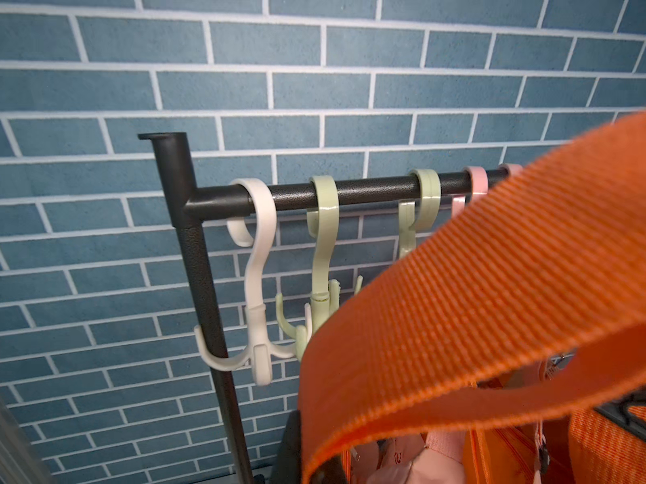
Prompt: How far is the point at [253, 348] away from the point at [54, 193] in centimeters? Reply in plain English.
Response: approx 31.5 cm

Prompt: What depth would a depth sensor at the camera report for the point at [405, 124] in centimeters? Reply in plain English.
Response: I'd estimate 38.0 cm.

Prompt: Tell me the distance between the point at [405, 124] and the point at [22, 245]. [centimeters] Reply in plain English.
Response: About 50.6 cm.

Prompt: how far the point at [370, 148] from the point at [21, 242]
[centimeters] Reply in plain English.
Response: It comes to 45.2 cm.

